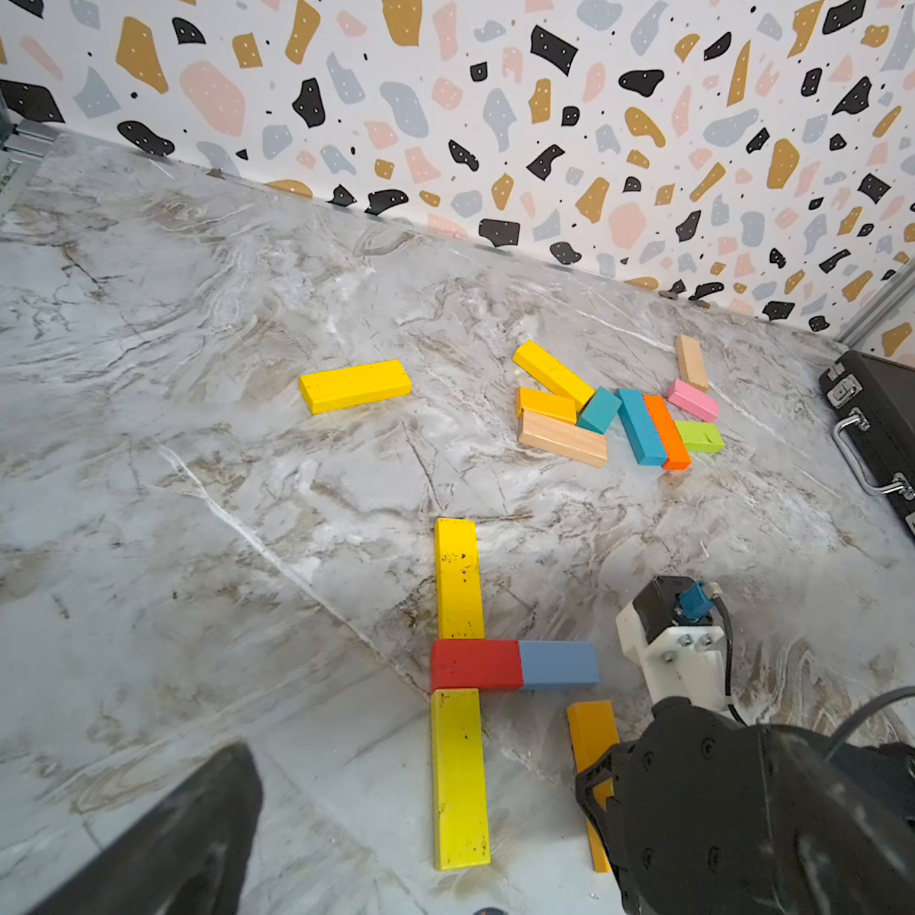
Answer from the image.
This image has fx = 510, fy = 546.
Measured from the fingertips, the short light-blue block at pixel (557,665) is 0.278 m away.
The three-part move needed to put the fingertips on the yellow block at pixel (461,811) is 0.028 m to the left, 0.204 m down and 0.118 m forward.
Measured left/right from the fingertips, the short red block at pixel (467,662) sits 0.029 m to the left.
The along-axis distance from the fingertips to the short red block at pixel (467,662) works out to 0.189 m.
